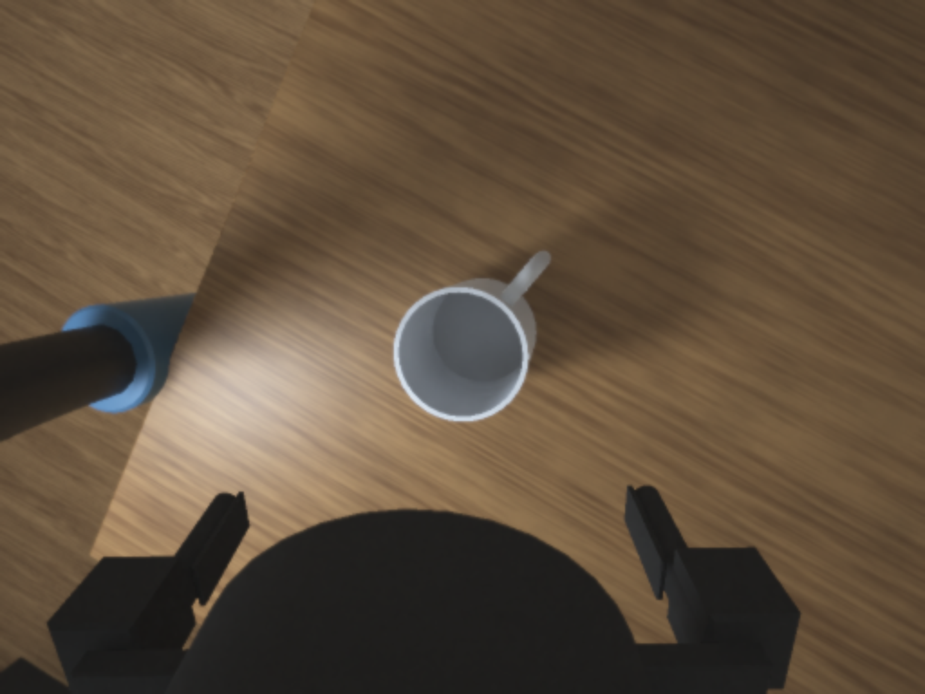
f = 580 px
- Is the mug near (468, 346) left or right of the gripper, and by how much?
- 10 mm to the right.
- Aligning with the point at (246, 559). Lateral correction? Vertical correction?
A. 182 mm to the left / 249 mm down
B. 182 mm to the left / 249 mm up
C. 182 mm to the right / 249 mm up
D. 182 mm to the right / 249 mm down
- A
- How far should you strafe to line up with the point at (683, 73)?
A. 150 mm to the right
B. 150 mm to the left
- A
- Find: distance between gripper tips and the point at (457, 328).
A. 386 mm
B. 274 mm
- B
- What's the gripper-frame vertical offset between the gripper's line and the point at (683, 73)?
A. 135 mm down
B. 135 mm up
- B
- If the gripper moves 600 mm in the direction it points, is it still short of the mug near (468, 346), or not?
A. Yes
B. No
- B
